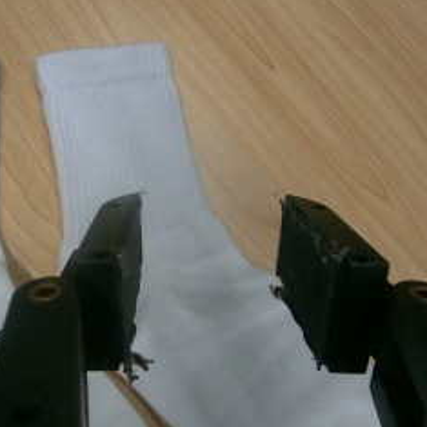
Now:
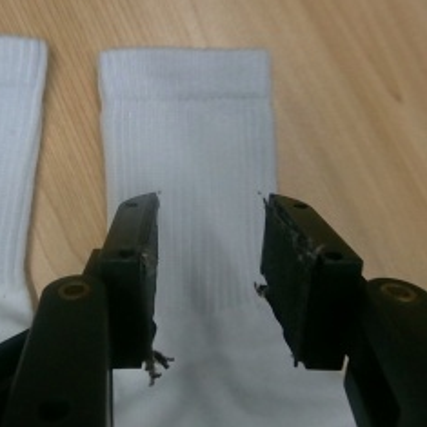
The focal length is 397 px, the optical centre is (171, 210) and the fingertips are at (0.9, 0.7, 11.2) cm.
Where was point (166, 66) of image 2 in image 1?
[88, 61]
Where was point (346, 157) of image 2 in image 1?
[240, 112]
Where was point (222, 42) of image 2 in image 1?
[128, 41]
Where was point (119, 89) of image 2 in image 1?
[54, 82]
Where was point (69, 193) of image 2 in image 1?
[25, 166]
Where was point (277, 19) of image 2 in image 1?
[168, 21]
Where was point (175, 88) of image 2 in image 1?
[97, 76]
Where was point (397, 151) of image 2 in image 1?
[278, 104]
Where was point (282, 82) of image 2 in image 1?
[181, 65]
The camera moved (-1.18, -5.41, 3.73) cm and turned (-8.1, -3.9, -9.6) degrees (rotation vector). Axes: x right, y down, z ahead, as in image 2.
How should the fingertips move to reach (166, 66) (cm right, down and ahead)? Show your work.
Match in image 1: (88, 61)
Lens distortion: small
Corrected for the turn = (88, 61) rotated by (8.1, 3.9, 9.6) degrees = (143, -15)
Shift in y = -15 - 66 = -81 px
Pixels from centre = -15 - 210 = -225 px
Depth = (focal length * move down - pixels from centre * move ahead) / shift = (397 * (-5.41) - (-225) * 3.73) / (-81) = (-2147.77 - (-839.25)) / (-81) = -1308.52 / (-81) = 16.2 cm
Right of the camera = (x - centre x) * depth / focal length = (166 - 171) * 16.2 / 397 = -0.2 cm
Down from the camera = (y - centre y) * depth / focal length = (66 - 210) * 16.2 / 397 = -5.9 cm
Offset = (right, down, depth) - fingertips = (-0.2, -5.9, 16.2) - (0.9, 0.7, 11.2) = (-1.1, -6.6, 5.0) cm
Would closing now pinch that exact spot? no
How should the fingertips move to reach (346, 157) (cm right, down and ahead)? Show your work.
Match in image 1: (240, 112)
Lens distortion: small
Corrected for the turn = (240, 112) rotated by (8.1, 3.9, 9.6) degrees = (293, 64)
Shift in y = 64 - 157 = -93 px
Pixels from centre = 64 - 210 = -146 px
Depth = (focal length * move down - pixels from centre * move ahead) / shift = (397 * (-5.41) - (-146) * 3.73) / (-93) = (-2147.77 - (-544.58)) / (-93) = -1603.19 / (-93) = 17.2 cm
Right of the camera = (x - centre x) * depth / focal length = (346 - 171) * 17.2 / 397 = 7.6 cm
Down from the camera = (y - centre y) * depth / focal length = (157 - 210) * 17.2 / 397 = -2.3 cm
Offset = (right, down, depth) - fingertips = (7.6, -2.3, 17.2) - (0.9, 0.7, 11.2) = (6.7, -3.0, 6.0) cm
Would closing now pinch that exact spot? no
